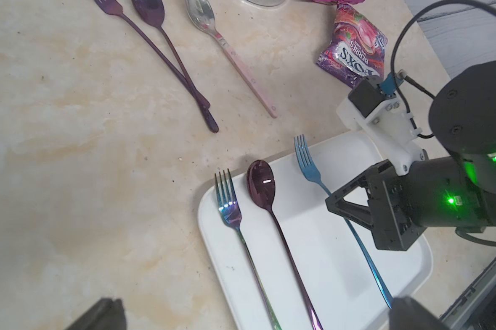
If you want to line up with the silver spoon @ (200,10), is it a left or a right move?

left

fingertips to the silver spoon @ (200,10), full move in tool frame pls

left 5.8 cm, up 6.0 cm, forward 35.0 cm

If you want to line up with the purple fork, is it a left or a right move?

left

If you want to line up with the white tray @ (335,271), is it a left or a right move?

right

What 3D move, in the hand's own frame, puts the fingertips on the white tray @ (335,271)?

right 10.8 cm, down 19.4 cm, forward 16.9 cm

